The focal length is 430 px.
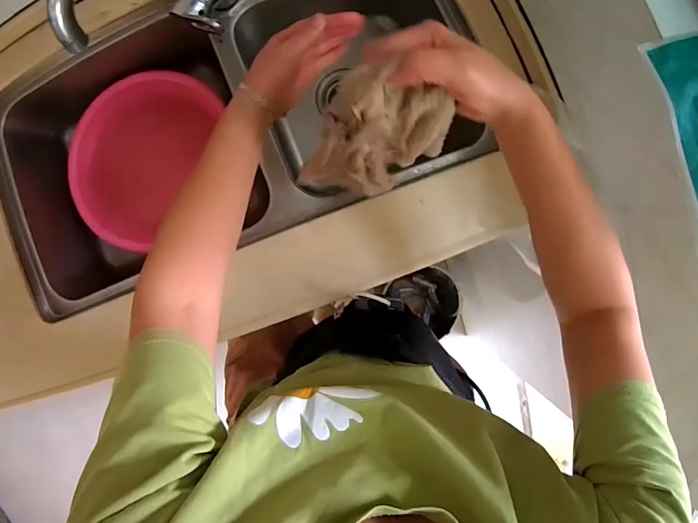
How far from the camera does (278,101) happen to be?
1.227 feet

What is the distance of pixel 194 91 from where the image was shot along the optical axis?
58.2cm

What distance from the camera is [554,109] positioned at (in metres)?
0.45

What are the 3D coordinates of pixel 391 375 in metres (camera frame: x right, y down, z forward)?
(0.044, 0.112, 0.410)

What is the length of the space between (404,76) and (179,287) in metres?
0.22

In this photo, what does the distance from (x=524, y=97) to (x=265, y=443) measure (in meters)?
0.28

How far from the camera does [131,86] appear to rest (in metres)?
0.57

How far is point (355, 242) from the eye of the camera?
512 mm

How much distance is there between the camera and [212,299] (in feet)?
1.08

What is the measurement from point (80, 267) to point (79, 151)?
19.6cm

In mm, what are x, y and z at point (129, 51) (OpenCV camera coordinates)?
(-391, -395, 640)

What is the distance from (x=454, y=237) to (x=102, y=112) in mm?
567

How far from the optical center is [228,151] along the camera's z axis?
34.4 centimetres

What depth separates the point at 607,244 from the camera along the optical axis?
275mm

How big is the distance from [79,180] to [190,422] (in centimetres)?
56.4

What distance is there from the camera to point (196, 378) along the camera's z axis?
0.805ft

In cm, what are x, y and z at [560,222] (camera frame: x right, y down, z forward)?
(15.7, -2.8, 28.4)
